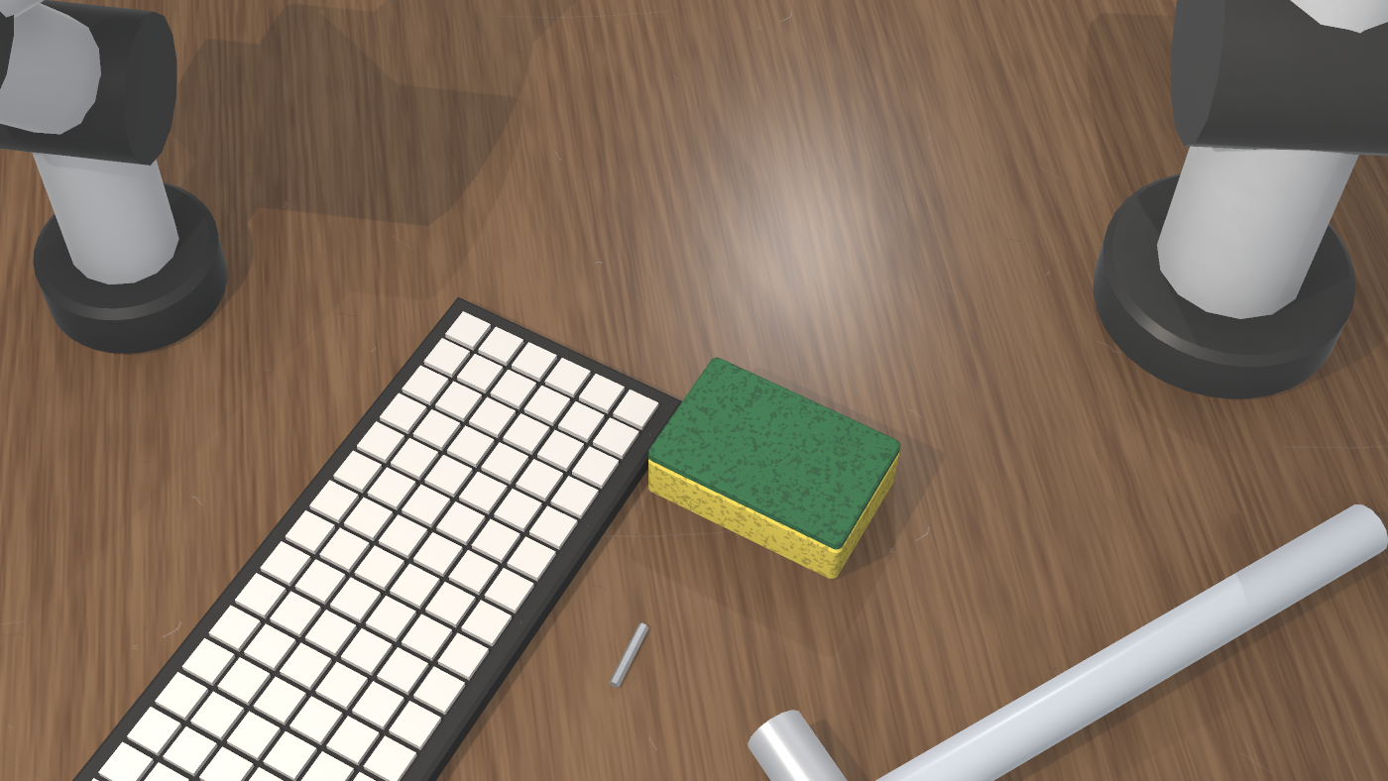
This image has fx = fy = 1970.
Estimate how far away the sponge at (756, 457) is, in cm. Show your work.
Real size ~ 10.4 cm
Edge pixels: (672, 416), (873, 514)
Size in the image = sqrt((873 - 672)**2 + (514 - 416)**2) = 224 px
Depth = focal length * real size / size in the image = 1970 * 10.4 / 224 = 91.5 cm
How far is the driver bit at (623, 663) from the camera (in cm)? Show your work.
Real size ~ 3.1 cm
Edge pixels: (613, 685), (644, 625)
Size in the image = sqrt((644 - 613)**2 + (685 - 625)**2) = 68 px
Depth = focal length * real size / size in the image = 1970 * 3.1 / 68 = 89.8 cm
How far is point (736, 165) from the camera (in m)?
1.06
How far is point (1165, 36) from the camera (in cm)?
112.0
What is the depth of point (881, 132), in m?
1.07
